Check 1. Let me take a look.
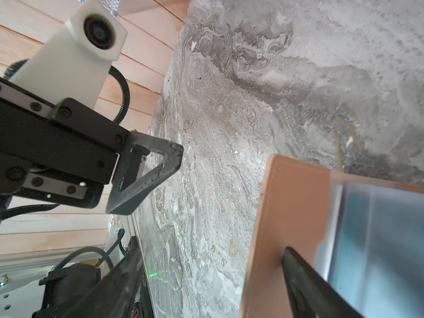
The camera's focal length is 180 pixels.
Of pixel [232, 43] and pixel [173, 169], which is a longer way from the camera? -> Pixel [232, 43].
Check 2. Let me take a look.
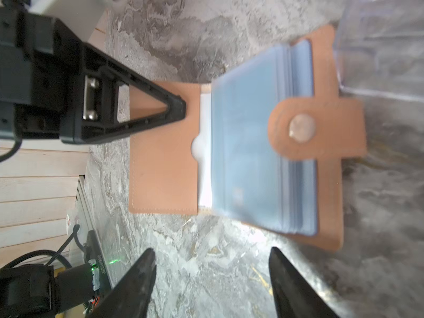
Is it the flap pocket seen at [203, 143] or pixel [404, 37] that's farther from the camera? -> The flap pocket seen at [203, 143].
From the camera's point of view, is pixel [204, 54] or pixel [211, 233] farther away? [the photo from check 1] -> Pixel [204, 54].
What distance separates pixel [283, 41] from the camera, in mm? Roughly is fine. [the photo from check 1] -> ~184 mm.
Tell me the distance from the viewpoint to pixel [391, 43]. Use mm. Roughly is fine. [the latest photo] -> ~78 mm.
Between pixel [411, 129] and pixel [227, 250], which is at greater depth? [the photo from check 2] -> Pixel [227, 250].
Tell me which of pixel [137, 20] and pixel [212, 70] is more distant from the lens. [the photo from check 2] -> Pixel [137, 20].
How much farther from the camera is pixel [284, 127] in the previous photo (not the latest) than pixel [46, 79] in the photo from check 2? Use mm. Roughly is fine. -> 69 mm.
